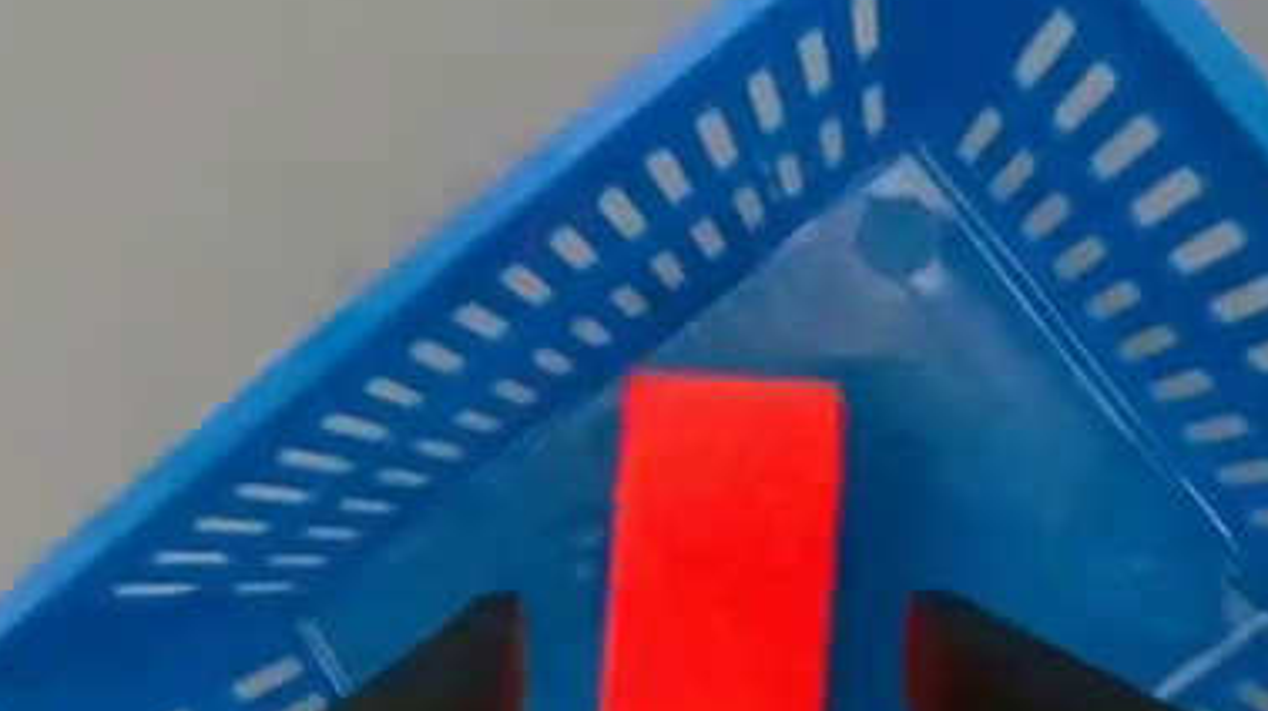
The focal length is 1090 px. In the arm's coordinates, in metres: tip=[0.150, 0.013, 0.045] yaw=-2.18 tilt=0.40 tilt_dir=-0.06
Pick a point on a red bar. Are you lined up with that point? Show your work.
Red bar: at (719, 602)
Going straight down, the gripper lands at: (738, 590)
Offset right in the image ≈ -0.002 m
Offset up in the image ≈ -0.002 m
Image right, in the arm's axes = (cos(yaw), sin(yaw)) = (cos(-2.18), sin(-2.18)) = (-0.572, -0.820)
Image up, in the arm's axes = (-sin(yaw), cos(yaw)) = (0.820, -0.572)
Move = offset right * image right + offset up * image up = -0.002 * (-0.572, -0.820) + (-0.002) * (0.820, -0.572) = (0.000, 0.003) m
New position = tip + move = (0.150, 0.013) + (0.000, 0.003) = (0.150, 0.016) m
Length of the move = sqrt(0.000^2 + 0.003^2) = 0.003 m
Lined up (within 0.02 m)? 0.003 < 0.02, so yes
